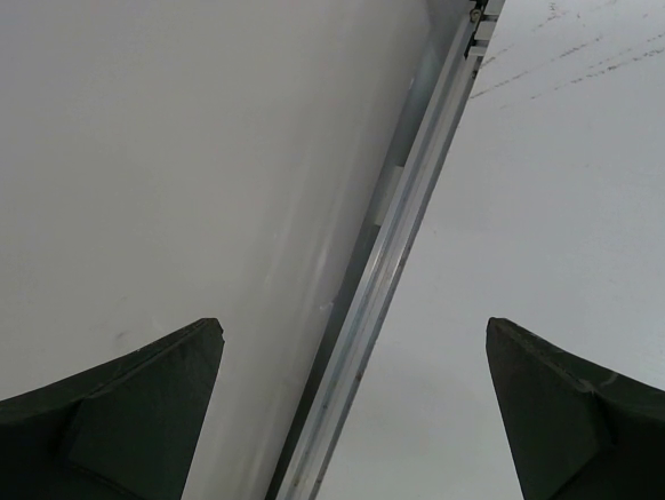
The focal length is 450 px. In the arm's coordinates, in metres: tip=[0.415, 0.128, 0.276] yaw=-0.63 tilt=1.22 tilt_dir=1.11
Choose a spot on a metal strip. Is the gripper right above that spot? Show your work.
Metal strip: pixel (333, 403)
Going straight down, the gripper lands at: (486, 380)
Offset right in the image ≈ -0.161 m
Offset up in the image ≈ -0.016 m
Image right, in the arm's axes = (cos(yaw), sin(yaw)) = (cos(-0.63), sin(-0.63)) = (0.808, -0.589)
Image up, in the arm's axes = (-sin(yaw), cos(yaw)) = (0.589, 0.808)
Move = offset right * image right + offset up * image up = -0.161 * (0.808, -0.589) + (-0.016) * (0.589, 0.808) = (-0.140, 0.082) m
Target = tip + move = (0.415, 0.128) + (-0.140, 0.082) = (0.275, 0.210) m
Length of the move = sqrt((-0.140)^2 + 0.082^2) = 0.162 m
Lined up (within 0.02 m)? 0.162 >= 0.02, so no
